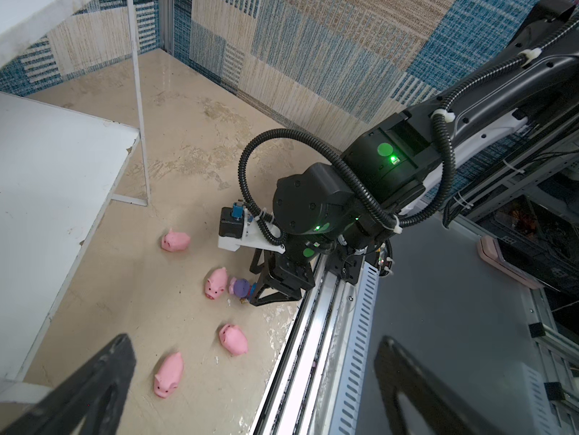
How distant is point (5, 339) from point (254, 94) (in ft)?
2.573

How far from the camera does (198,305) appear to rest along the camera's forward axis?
384mm

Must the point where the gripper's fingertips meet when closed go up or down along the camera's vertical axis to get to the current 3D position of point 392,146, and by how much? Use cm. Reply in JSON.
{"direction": "up", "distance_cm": 11.9}

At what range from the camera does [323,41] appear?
62.5cm

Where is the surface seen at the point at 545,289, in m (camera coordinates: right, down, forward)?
(0.689, 0.182, 0.771)

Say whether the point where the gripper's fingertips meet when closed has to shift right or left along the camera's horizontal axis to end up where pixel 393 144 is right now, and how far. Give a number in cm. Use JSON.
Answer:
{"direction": "right", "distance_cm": 12.2}

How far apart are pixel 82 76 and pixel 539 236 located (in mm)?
2839

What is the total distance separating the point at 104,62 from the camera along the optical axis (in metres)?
0.601

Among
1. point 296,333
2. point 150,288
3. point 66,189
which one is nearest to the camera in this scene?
point 66,189

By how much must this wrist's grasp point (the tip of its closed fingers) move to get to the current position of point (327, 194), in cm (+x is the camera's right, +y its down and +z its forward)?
(4.6, -6.9, 13.6)

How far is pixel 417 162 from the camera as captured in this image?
0.264 meters

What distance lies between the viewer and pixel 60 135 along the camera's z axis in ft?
0.865

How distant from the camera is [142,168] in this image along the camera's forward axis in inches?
18.58

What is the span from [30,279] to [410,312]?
1.998 feet

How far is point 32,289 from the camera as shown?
18.2 cm

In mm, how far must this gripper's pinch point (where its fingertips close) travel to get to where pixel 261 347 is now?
333

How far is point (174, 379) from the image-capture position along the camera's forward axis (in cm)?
30.6

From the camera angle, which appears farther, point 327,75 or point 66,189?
point 327,75

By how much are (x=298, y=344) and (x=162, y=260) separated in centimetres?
26.8

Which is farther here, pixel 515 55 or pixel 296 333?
pixel 296 333

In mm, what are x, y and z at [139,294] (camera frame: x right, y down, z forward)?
(-235, 113, 355)

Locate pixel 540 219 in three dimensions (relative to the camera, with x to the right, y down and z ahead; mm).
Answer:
(1981, 10, 2240)

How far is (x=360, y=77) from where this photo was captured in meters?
0.650

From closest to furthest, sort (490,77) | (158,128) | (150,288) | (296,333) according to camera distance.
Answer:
(490,77), (150,288), (296,333), (158,128)

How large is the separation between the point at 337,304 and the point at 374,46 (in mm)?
558

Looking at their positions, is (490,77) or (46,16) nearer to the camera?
(46,16)

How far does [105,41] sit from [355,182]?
0.769 metres
